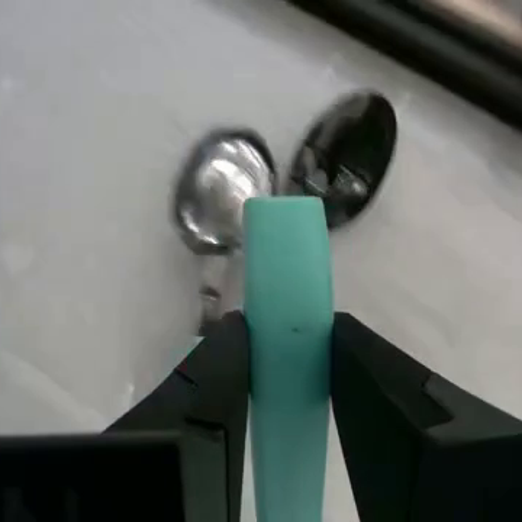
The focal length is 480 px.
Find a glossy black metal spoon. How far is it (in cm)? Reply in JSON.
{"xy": [341, 160], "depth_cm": 17.2}
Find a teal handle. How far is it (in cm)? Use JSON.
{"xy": [287, 251], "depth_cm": 10.6}
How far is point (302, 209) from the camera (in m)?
0.110
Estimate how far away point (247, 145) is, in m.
0.189
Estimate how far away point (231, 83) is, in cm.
19.5
